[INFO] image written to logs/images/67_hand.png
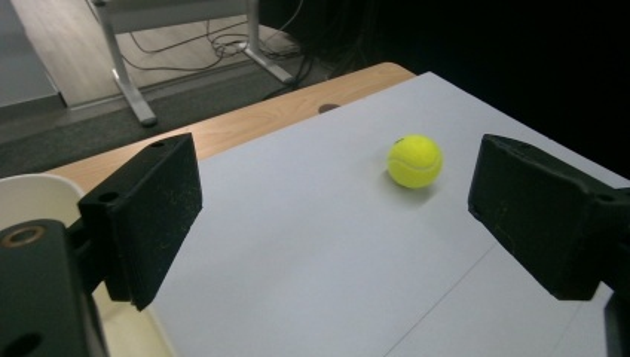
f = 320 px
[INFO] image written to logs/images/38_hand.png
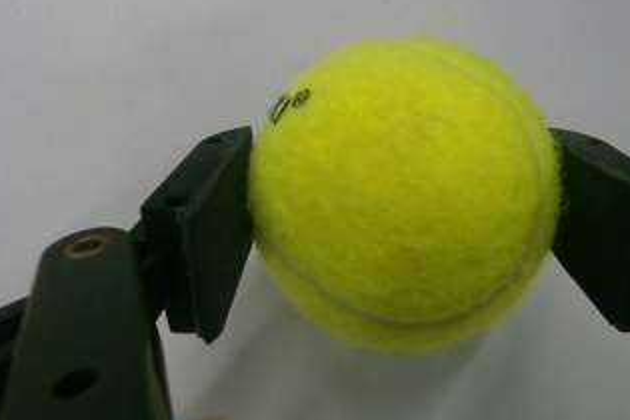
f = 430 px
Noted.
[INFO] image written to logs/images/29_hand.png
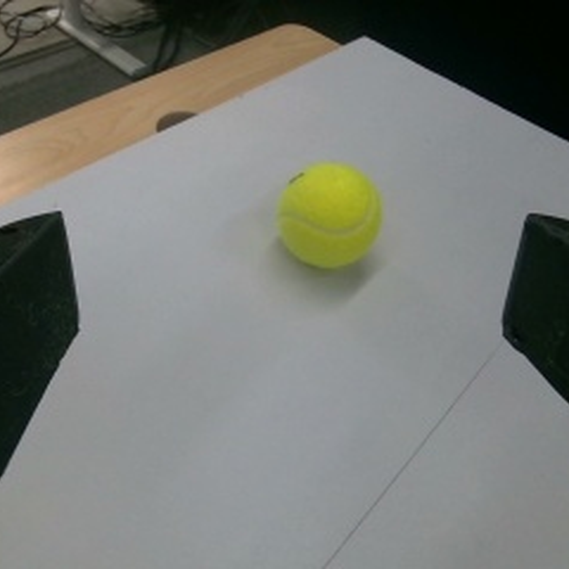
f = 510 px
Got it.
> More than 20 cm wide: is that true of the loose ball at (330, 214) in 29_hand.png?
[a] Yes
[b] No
b
